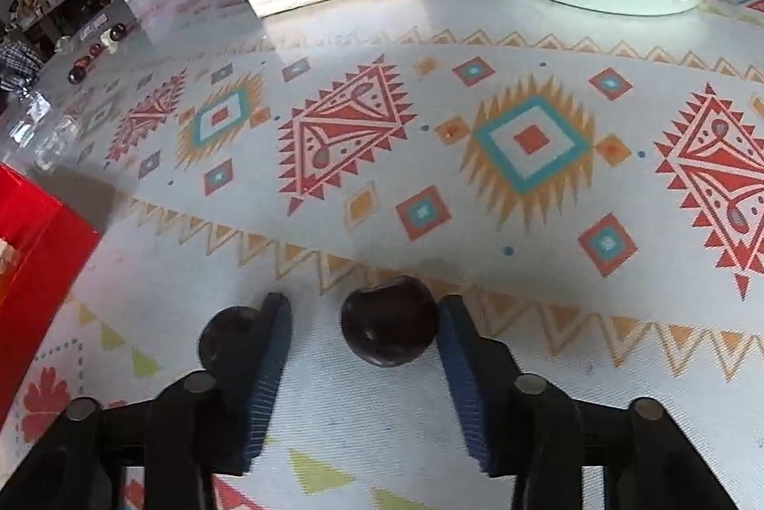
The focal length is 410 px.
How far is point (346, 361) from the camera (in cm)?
12.9
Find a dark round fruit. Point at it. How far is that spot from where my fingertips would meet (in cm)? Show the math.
Where the fingertips would meet: at (363, 311), depth ≈ 12.9 cm
Dark round fruit: at (391, 329), depth ≈ 11.1 cm
Ahead = object depth − fingertip depth = 11.1 − 12.9 = -1.8 cm
Right of the fingertips ≈ 0.8 cm
Down from the fingertips ≈ 0.0 cm
Total distance = √(ahead² + right² + down²) = √((-1.8)² + 0.8² + 0.0²) = 2.0 cm
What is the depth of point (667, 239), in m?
0.115
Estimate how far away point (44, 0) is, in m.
2.817
